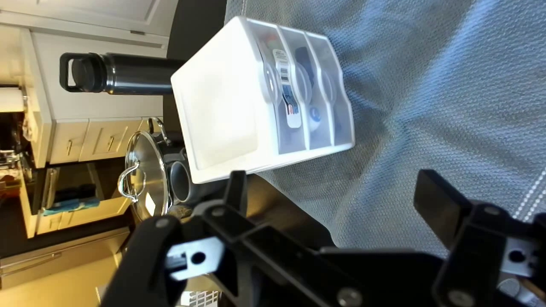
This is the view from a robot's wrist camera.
Q: Locate the dark bottle and estimate the distance from the camera (centimetres).
A: (x=136, y=73), 62cm
Q: Between the surface at (x=217, y=190) and the surface at (x=457, y=211), what's closest to the camera?
A: surface at (x=457, y=211)
Q: Where in the image do you see the lidded pot, and how far from the camera (in centimetres)?
A: (x=147, y=175), 76cm
Q: Where in the image can you see any drawer?
A: (x=280, y=85)
